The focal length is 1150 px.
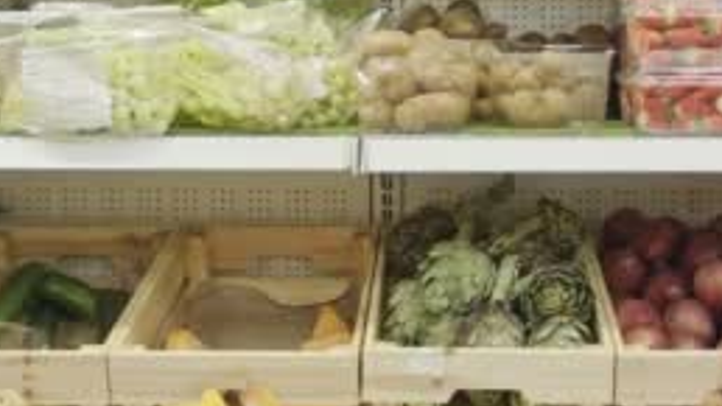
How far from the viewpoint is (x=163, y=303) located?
201 cm

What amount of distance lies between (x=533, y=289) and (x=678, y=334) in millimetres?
235

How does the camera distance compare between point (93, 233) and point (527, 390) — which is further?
point (93, 233)

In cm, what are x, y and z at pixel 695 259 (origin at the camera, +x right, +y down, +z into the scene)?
(55, 9, 188)

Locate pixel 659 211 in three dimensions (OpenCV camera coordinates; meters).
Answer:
(0.58, 0.02, 2.20)

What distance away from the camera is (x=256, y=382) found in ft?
5.72

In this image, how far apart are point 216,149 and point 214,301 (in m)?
0.51

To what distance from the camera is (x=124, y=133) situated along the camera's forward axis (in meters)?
1.73

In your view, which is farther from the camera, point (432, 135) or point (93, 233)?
point (93, 233)

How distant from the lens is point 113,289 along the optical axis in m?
2.25

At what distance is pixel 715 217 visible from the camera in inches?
83.1

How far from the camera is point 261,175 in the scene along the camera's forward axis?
89.5 inches

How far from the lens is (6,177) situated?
2.32 metres

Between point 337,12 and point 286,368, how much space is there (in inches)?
25.3

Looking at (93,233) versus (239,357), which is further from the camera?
(93,233)

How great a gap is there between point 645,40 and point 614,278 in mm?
426

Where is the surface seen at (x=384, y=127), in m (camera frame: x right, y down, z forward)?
(0.04, -0.11, 1.73)

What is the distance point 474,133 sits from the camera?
67.3 inches

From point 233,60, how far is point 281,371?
472 mm

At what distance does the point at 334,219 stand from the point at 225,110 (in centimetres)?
57

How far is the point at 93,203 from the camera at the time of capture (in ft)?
7.63
